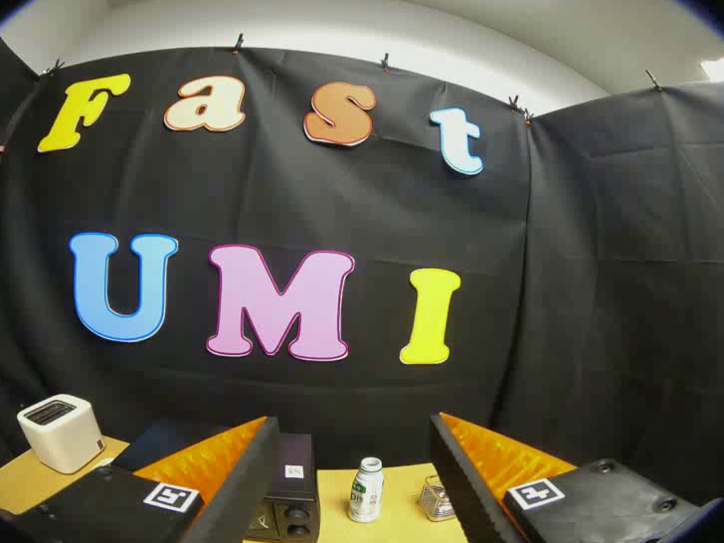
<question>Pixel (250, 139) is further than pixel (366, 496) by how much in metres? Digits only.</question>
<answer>0.331</answer>
